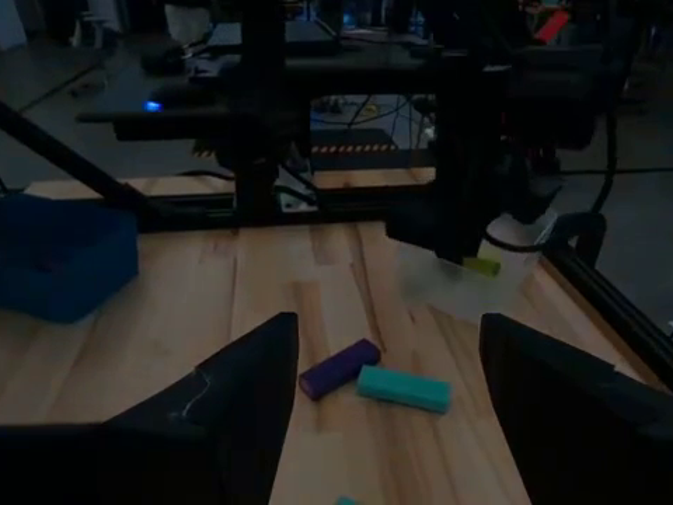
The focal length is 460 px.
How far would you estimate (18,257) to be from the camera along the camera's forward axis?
0.527 m

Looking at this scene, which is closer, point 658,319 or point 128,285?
point 128,285

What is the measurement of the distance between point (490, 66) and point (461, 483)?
311 millimetres

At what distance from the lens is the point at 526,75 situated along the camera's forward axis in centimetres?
34.2

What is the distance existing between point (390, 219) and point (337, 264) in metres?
0.166

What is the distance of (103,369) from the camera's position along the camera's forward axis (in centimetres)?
40.6

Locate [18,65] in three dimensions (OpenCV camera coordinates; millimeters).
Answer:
(-3068, -1807, 4419)

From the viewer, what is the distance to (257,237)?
1.985 ft

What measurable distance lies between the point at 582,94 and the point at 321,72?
23.81 inches

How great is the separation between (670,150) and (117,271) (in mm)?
4093

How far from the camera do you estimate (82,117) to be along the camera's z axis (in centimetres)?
85.2

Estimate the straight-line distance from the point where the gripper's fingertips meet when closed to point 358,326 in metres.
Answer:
0.354

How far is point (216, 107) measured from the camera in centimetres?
88.5

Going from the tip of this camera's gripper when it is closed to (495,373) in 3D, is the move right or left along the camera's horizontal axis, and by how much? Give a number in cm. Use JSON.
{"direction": "right", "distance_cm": 2.1}

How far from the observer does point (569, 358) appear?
0.078 m

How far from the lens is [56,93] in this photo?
3.611 meters

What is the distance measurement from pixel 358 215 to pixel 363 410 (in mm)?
332

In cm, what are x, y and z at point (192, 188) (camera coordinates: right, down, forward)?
(-22.6, -10.0, 71.8)

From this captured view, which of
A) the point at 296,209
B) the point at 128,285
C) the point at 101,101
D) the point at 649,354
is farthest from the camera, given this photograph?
the point at 101,101

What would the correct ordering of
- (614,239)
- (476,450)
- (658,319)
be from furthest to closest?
(614,239) → (658,319) → (476,450)

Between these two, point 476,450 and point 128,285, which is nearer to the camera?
point 476,450

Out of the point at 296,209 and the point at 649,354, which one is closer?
the point at 649,354

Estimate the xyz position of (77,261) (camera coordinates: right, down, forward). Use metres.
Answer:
(-0.246, 0.009, 0.433)

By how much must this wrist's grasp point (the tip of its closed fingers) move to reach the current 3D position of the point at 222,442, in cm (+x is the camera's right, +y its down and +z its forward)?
(-2.8, 0.5, -5.0)

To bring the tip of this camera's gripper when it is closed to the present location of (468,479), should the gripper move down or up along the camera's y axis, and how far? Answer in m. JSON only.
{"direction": "down", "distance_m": 0.144}

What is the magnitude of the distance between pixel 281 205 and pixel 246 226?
56mm

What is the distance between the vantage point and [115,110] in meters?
0.865
